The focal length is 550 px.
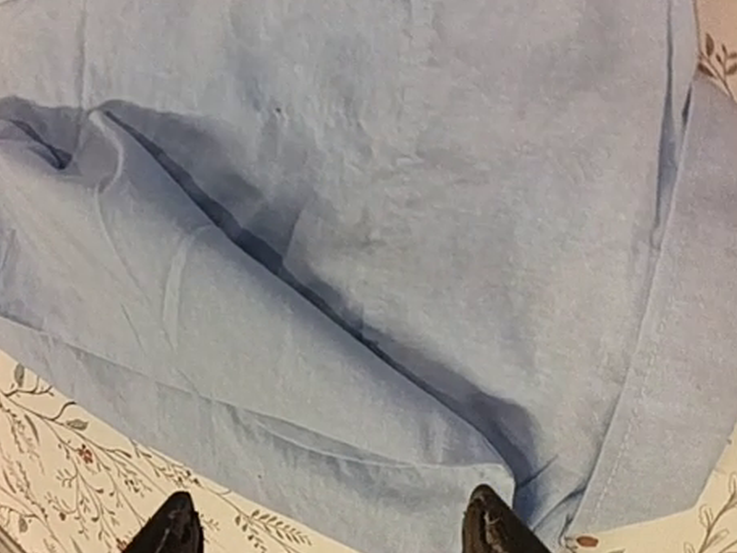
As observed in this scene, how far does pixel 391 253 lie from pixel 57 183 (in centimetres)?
16.8

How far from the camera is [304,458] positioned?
23.4 cm

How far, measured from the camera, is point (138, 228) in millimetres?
219

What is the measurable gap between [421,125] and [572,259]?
72 millimetres

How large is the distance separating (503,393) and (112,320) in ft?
0.611

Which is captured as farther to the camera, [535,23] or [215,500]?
[215,500]

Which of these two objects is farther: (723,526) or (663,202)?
(723,526)

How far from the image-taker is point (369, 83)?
200 mm

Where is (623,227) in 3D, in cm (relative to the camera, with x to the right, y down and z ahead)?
(8.0, -1.4, 16.0)

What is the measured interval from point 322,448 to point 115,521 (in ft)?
0.702

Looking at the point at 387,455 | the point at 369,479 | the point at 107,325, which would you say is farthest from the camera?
the point at 107,325

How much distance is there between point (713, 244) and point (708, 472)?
7.6cm

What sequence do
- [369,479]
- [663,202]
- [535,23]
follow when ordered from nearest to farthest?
[663,202]
[535,23]
[369,479]

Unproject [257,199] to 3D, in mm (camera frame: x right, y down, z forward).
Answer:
(-47, -32, 228)

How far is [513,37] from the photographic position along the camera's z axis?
0.560 ft

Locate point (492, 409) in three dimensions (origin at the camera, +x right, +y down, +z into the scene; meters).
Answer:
(0.044, 0.048, 0.190)

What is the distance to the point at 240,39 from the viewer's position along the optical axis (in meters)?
0.225

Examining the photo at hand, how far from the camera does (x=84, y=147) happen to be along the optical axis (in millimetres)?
261

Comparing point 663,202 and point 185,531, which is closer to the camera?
point 185,531

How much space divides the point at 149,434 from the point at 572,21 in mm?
285

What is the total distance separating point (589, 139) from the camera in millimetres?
164

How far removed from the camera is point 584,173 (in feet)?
0.546

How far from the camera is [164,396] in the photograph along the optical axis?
266mm
